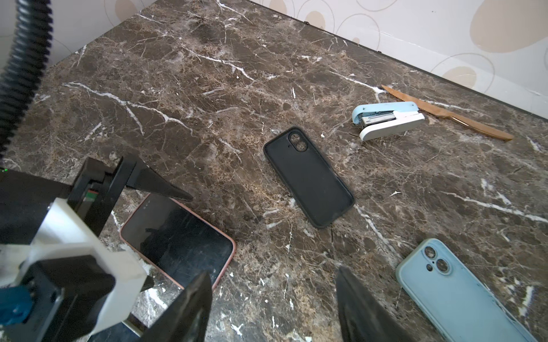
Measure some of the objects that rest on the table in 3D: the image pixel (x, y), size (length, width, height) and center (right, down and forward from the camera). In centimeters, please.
1. blue and white stapler: [378, 120]; [10.3, 5.2, 2.9]; [18.1, -7.6, 31.5] cm

